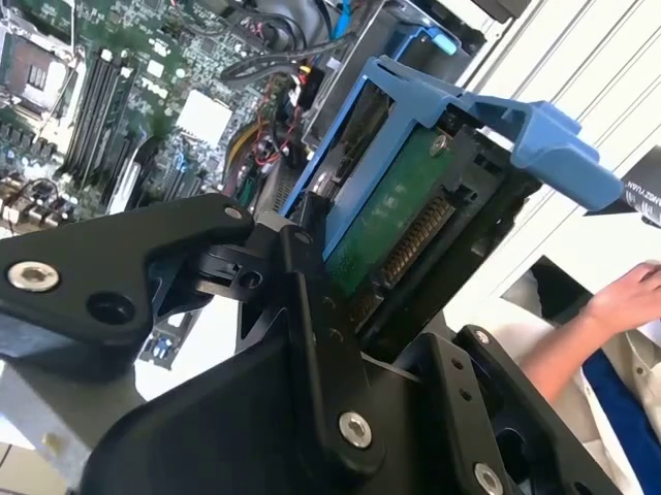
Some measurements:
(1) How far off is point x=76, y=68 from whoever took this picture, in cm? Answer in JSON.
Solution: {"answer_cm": 39.6}
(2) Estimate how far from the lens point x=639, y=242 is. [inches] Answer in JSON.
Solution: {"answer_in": 25.8}
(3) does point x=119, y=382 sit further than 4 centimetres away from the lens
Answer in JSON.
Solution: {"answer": true}
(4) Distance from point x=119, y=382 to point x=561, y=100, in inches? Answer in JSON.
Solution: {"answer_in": 19.4}
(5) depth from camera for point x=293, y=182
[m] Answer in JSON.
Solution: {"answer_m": 0.388}
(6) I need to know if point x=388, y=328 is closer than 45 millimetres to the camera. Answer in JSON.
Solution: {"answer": false}
